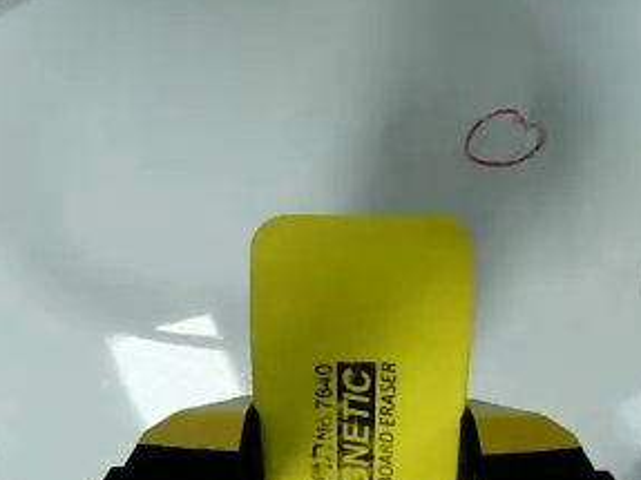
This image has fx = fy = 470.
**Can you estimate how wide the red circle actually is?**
about 1.1 inches

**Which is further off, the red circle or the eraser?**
the red circle

